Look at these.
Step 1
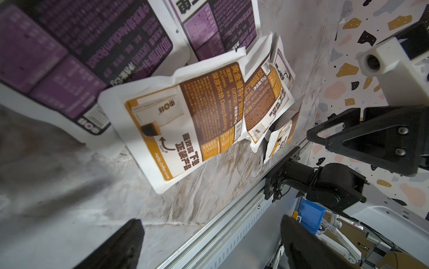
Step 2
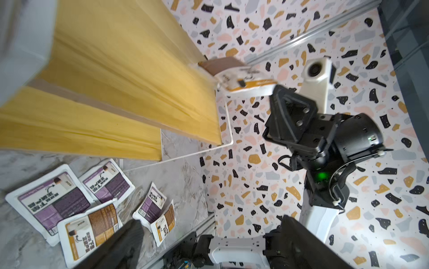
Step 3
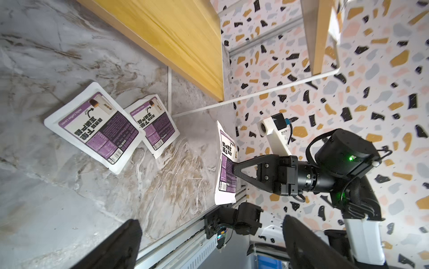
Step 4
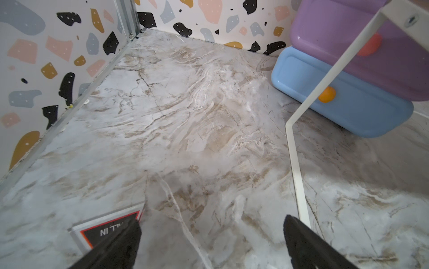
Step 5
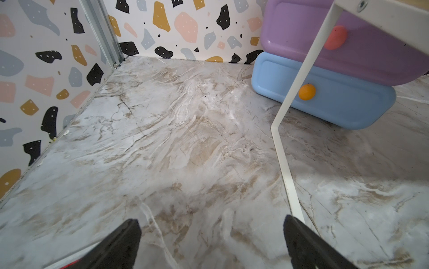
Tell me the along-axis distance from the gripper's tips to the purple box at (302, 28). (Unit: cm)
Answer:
18.3 cm
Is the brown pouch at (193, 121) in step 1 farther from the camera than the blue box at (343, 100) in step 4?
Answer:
No
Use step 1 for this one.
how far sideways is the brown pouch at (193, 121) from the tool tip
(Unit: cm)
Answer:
Left by 1.5 cm
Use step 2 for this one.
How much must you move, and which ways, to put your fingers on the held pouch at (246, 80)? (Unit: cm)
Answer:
Right by 3.8 cm, up by 6.8 cm, forward by 11.4 cm
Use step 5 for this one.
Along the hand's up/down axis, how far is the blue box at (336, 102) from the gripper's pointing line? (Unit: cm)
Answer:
Up by 3.2 cm
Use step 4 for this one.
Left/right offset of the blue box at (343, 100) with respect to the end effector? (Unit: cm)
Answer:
Right by 21.0 cm
